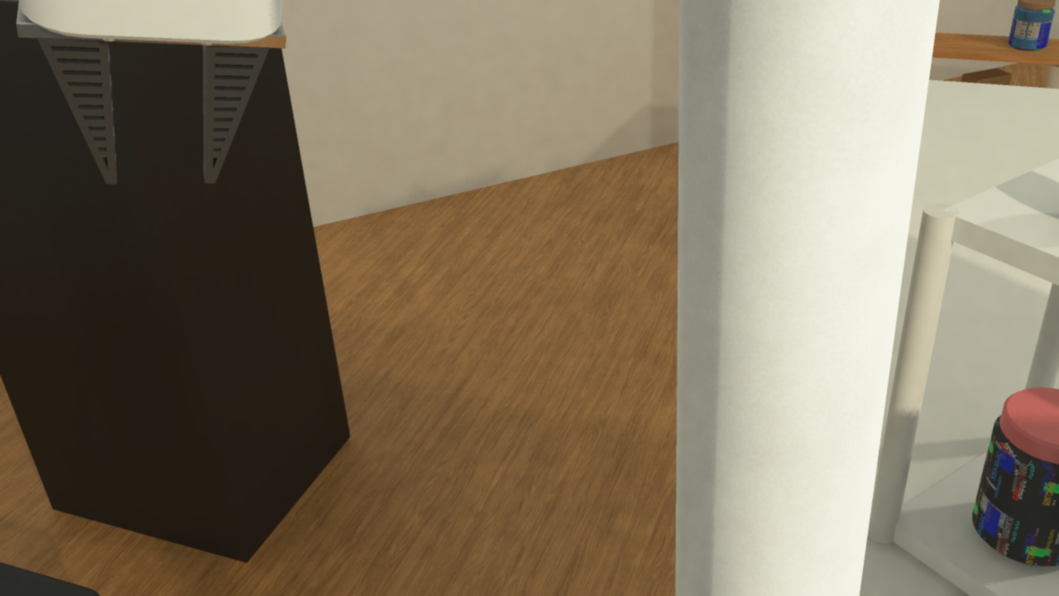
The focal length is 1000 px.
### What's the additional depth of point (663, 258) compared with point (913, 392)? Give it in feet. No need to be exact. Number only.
8

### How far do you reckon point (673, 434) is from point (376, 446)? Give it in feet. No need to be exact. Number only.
2

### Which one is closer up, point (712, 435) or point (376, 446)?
point (712, 435)

